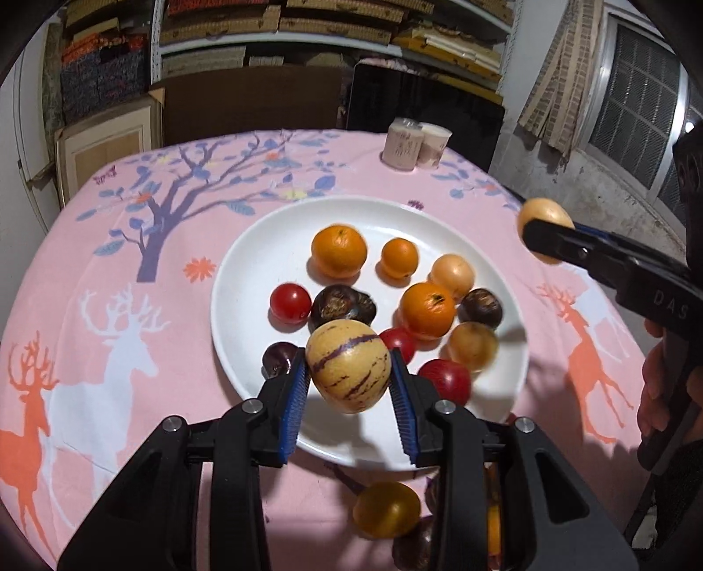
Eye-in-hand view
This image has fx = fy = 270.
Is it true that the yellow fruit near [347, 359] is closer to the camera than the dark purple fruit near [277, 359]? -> yes
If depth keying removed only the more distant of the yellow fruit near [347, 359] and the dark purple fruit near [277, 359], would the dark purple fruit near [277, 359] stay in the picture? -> no
